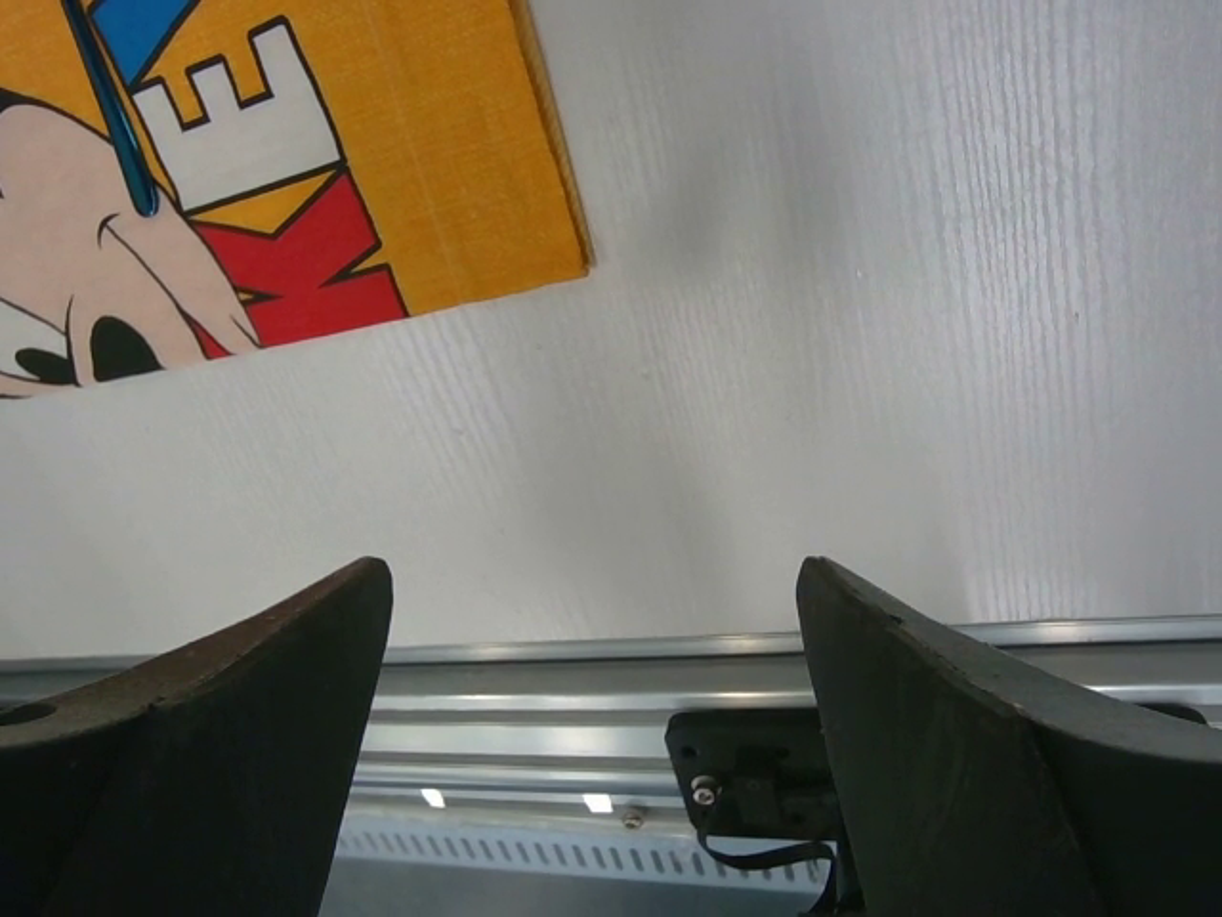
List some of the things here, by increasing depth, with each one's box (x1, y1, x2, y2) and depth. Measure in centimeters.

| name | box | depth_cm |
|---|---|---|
| orange cartoon book | [0, 0, 586, 397] | 24.7 |
| dark teal pen | [63, 0, 158, 216] | 26.2 |

